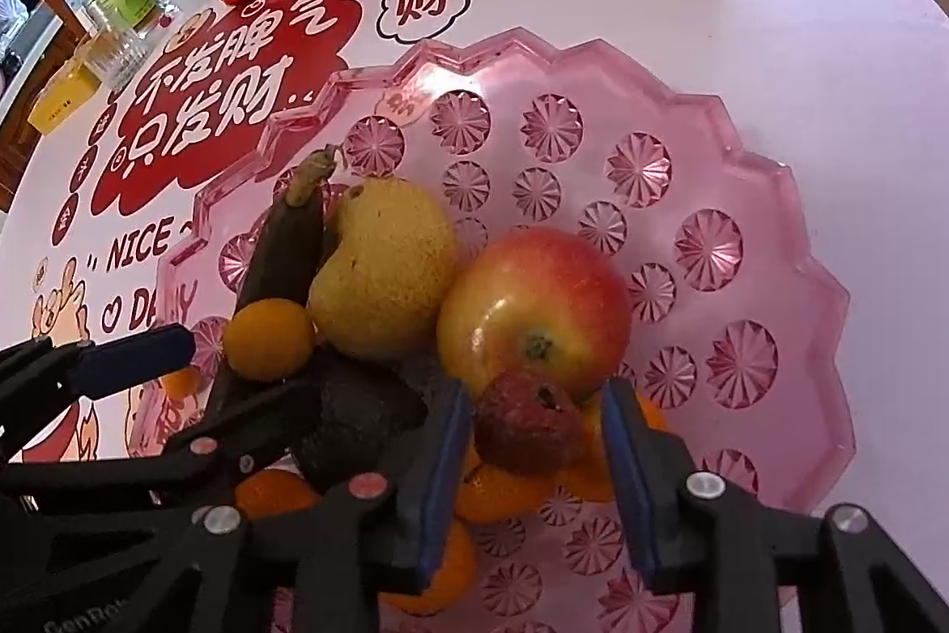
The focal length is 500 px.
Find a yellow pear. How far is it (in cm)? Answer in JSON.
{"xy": [387, 272], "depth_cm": 16.3}
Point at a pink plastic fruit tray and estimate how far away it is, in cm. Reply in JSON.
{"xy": [776, 272], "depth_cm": 14.6}
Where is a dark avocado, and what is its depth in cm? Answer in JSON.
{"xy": [355, 418], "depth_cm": 15.6}
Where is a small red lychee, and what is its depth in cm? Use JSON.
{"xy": [529, 422], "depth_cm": 12.7}
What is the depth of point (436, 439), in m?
0.095
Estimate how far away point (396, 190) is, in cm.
18.2
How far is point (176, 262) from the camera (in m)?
0.187
